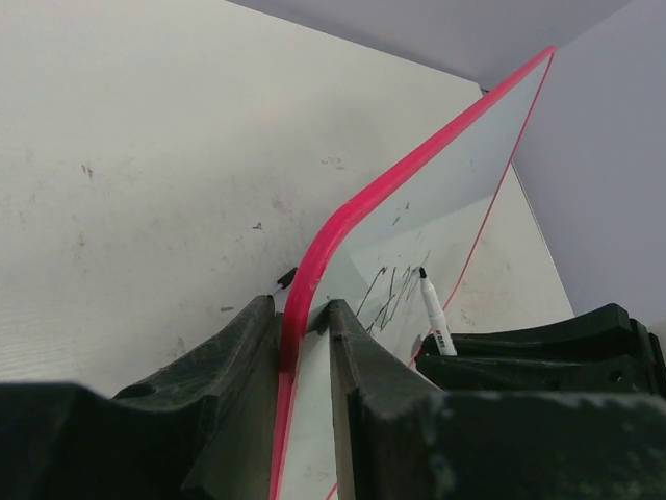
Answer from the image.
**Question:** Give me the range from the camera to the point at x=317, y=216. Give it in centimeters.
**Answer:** Estimated at 49.5 cm.

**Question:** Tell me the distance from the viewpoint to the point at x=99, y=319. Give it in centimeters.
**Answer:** Roughly 31.3 cm.

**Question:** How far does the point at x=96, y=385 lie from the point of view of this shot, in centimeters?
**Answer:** It's 29.7 cm away.

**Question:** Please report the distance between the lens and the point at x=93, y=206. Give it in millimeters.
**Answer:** It's about 337 mm away.

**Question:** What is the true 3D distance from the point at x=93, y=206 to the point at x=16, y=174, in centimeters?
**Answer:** I'd say 5.4 cm.

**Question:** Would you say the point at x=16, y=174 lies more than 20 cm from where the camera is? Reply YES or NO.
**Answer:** YES

